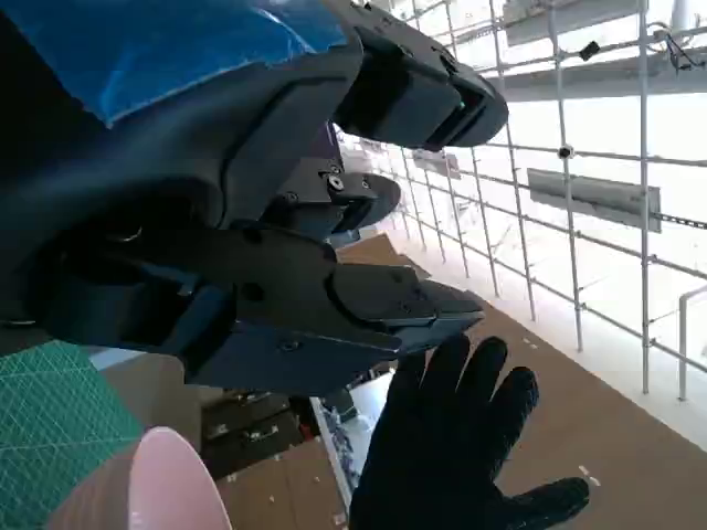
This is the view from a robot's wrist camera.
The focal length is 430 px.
**Question:** Determine the distance from the point at (63, 463) to the point at (81, 400). [inches]
**Answer:** 2.8

**Question:** Judging from the image, how far is the point at (39, 382) from the point at (48, 484) in inches?
**Answer:** 3.0

**Question:** The point at (81, 400) or the point at (63, 463), which one's closer?
**Answer:** point at (63, 463)

**Question:** Is the point at (48, 484) in excess of 20 inches from the lens?
**Answer:** No

**Question:** In this picture, how far from the camera is the point at (41, 474) in inches?
**Answer:** 11.7

**Question:** Check if the point at (19, 487) is closer to camera than the point at (39, 382).
**Answer:** Yes

